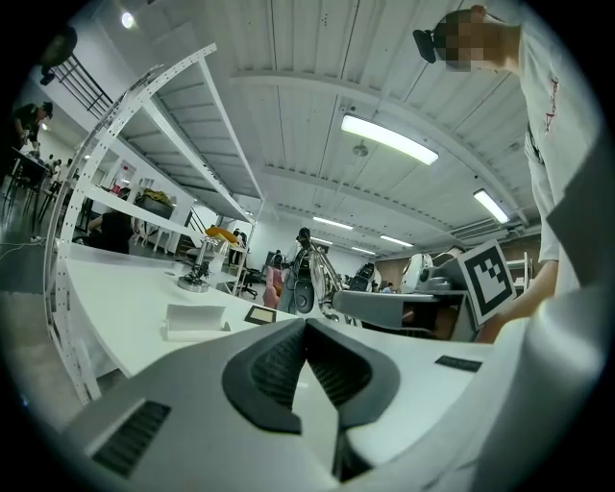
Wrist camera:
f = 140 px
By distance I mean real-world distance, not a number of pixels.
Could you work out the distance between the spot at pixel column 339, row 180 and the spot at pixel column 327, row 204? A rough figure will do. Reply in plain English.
It's about 115 cm.
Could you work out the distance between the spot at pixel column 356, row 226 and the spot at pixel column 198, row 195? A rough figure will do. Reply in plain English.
It's about 431 cm.
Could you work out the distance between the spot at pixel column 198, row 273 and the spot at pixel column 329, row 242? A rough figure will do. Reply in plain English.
It's about 431 cm.
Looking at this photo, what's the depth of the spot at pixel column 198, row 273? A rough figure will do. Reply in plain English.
57 cm from the camera.
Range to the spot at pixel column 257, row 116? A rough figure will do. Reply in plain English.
Approximately 168 cm.
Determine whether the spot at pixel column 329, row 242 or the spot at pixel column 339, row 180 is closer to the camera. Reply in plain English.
The spot at pixel column 339, row 180, by the look of it.
